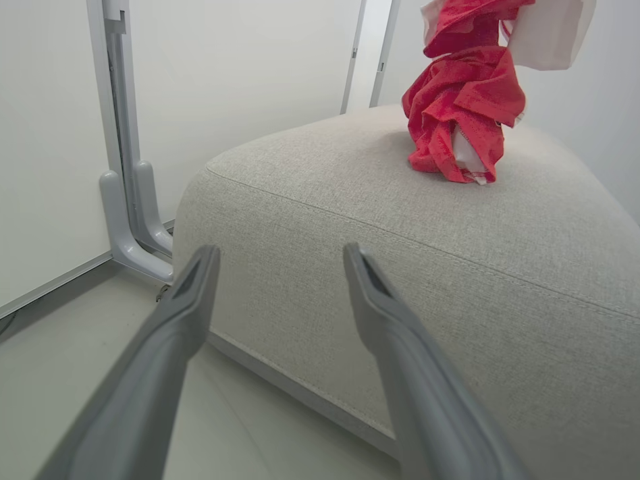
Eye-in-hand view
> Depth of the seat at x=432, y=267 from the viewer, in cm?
29.7 centimetres
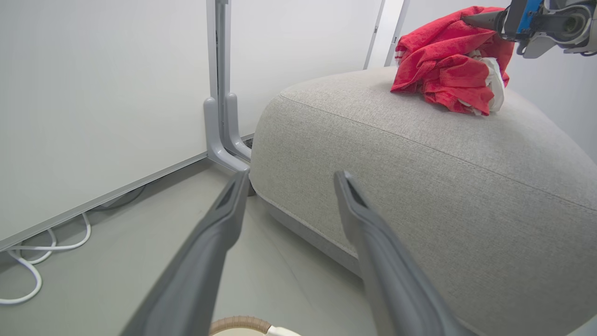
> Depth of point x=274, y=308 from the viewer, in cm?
41.8 centimetres
